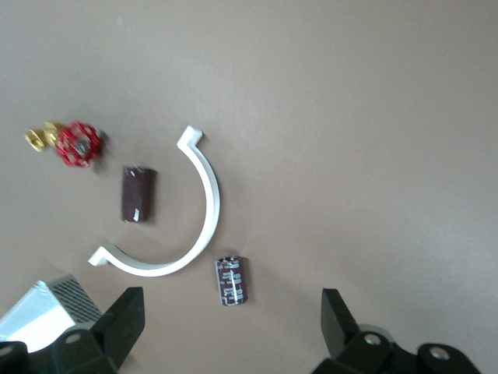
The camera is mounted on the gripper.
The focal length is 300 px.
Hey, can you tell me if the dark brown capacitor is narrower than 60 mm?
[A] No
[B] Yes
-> B
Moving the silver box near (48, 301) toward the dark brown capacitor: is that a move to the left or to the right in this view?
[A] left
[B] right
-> B
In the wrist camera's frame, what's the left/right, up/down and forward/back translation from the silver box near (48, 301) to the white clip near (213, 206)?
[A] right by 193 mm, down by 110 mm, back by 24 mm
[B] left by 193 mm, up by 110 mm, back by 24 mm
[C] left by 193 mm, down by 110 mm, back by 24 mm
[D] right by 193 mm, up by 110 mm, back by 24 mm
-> D
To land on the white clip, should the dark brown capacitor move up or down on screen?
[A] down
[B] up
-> B
